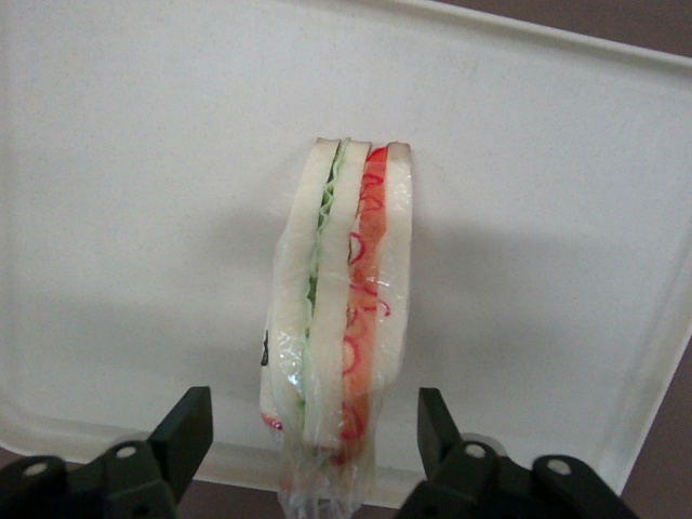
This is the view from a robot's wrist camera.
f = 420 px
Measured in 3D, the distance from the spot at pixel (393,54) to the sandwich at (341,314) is 125 mm.
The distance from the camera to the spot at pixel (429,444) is 129 mm.
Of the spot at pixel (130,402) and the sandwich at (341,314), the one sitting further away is the spot at pixel (130,402).
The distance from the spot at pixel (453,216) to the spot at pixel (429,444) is 121 mm.
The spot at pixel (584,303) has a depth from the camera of 228 mm.
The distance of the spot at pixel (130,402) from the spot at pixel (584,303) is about 263 mm.
